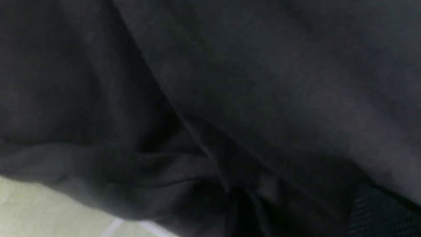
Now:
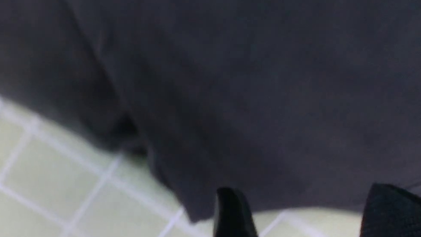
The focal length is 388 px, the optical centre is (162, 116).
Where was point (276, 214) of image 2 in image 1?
out of view
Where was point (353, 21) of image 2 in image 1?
out of view
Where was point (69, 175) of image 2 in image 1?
out of view
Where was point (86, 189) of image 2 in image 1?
out of view
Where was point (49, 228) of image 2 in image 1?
out of view
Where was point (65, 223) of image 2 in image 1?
out of view
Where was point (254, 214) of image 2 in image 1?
out of view
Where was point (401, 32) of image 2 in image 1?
out of view
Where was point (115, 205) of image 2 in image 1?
out of view
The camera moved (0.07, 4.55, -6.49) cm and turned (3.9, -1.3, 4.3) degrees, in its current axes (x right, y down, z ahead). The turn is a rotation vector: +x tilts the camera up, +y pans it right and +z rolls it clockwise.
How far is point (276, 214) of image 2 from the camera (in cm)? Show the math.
Match in image 1: out of view, so can't triangulate
Depth ≈ 21.8 cm
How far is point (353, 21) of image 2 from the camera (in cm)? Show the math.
Match in image 1: out of view, so can't triangulate
Depth ≈ 18.4 cm
